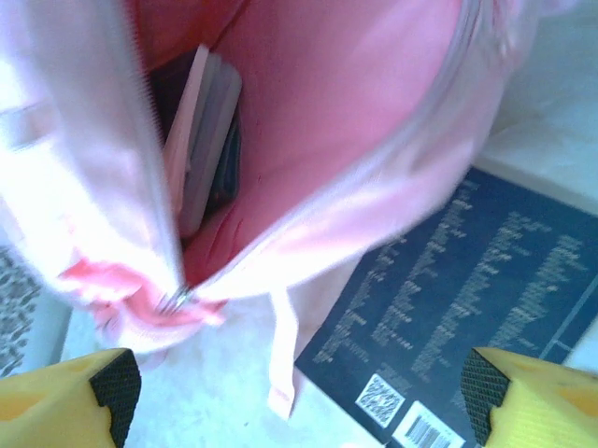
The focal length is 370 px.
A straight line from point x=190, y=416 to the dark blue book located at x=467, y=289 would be 31.0 centimetres long.
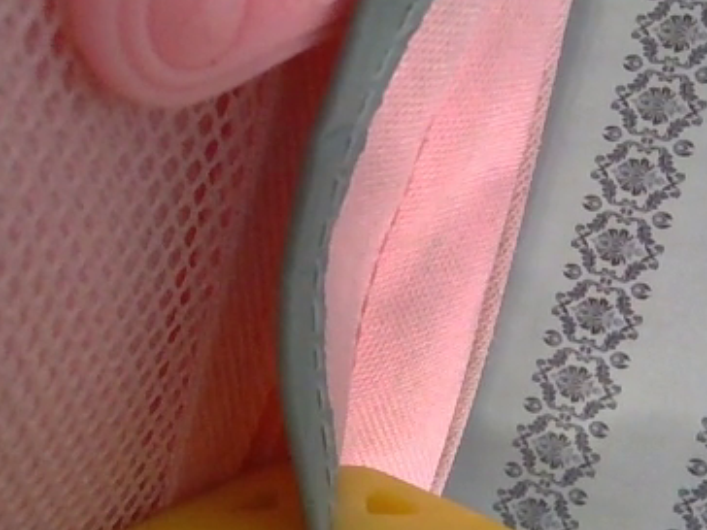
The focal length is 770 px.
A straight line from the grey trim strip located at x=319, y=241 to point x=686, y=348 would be 61.9 centimetres long.
